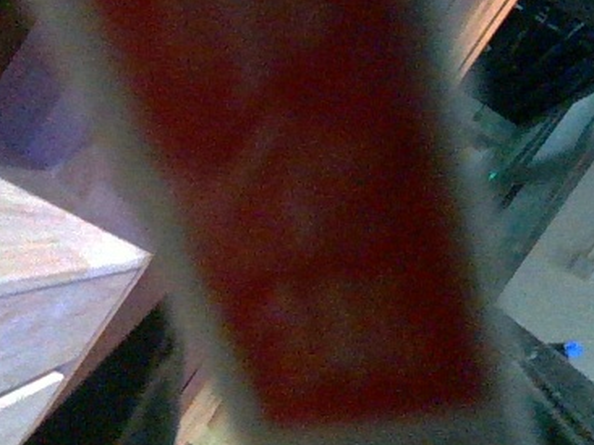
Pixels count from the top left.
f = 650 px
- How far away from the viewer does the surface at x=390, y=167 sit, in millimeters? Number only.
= 65
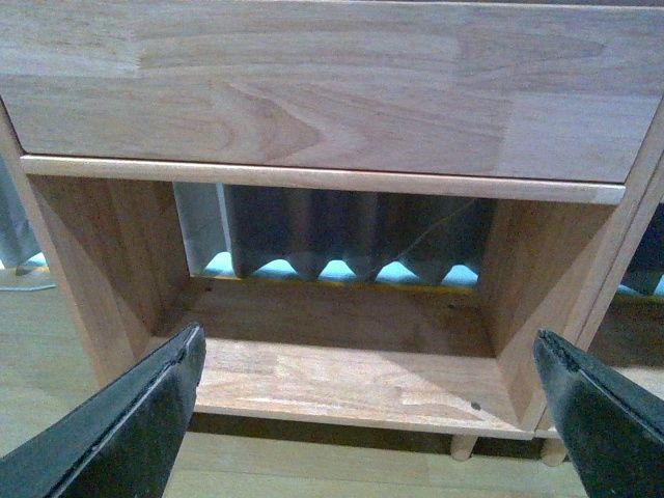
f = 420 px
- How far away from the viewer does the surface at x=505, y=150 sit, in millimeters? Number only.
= 346
